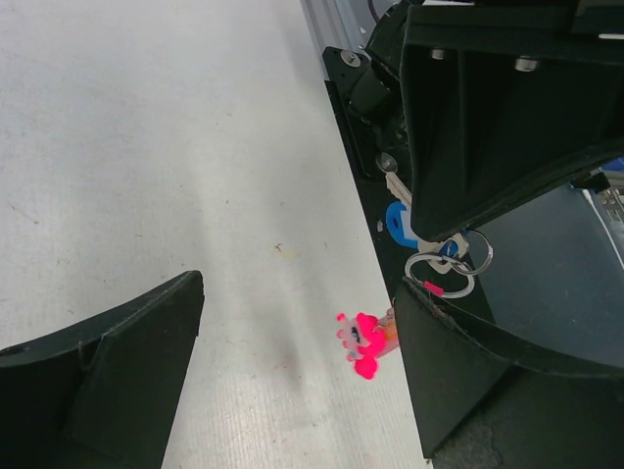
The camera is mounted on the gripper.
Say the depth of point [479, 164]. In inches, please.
approximately 5.0 in
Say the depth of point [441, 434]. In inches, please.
approximately 3.7 in
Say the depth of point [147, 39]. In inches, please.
approximately 15.1 in
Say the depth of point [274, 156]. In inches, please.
approximately 15.3 in
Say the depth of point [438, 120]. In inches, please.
approximately 5.2 in
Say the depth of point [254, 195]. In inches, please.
approximately 14.1 in
